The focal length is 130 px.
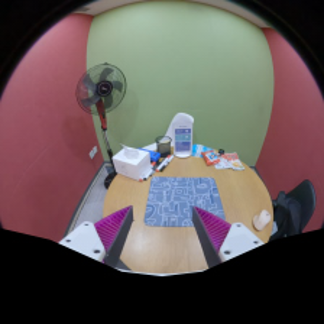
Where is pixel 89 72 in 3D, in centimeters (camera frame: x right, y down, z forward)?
(-56.3, -68.1, 65.6)

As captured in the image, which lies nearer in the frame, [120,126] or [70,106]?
[70,106]

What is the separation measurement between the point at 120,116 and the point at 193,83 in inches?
36.03

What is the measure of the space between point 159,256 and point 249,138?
5.731ft

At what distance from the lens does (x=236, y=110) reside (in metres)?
1.230

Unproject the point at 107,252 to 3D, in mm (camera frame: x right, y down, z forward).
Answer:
(-38, 64, 65)

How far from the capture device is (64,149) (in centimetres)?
97.5

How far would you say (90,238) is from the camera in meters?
0.071

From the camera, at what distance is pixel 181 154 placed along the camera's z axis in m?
0.728

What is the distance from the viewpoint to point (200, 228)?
0.363 ft

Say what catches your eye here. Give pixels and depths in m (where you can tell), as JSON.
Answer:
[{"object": "tall white container", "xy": [183, 135], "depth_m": 0.666}, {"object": "dark chair", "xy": [297, 207]}, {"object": "blue patterned mouse mat", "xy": [178, 200], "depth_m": 0.486}, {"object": "standing fan", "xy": [101, 91], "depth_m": 0.777}, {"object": "bench", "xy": [242, 194], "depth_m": 0.485}, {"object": "white box", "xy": [132, 161], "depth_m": 0.549}]

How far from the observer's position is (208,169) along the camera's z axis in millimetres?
634

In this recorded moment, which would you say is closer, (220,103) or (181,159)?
(181,159)

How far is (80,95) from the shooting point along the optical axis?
712 mm

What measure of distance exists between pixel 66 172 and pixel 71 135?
1.314 ft

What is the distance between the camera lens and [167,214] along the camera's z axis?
0.434m

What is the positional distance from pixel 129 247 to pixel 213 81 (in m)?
1.507
